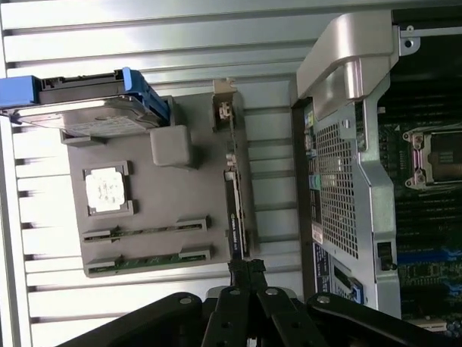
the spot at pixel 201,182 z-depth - 36.1 cm
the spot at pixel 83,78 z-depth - 21.6 cm
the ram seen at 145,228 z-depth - 36.1 cm
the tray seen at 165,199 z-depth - 36.1 cm
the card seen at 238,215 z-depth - 29.0 cm
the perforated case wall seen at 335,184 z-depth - 26.8 cm
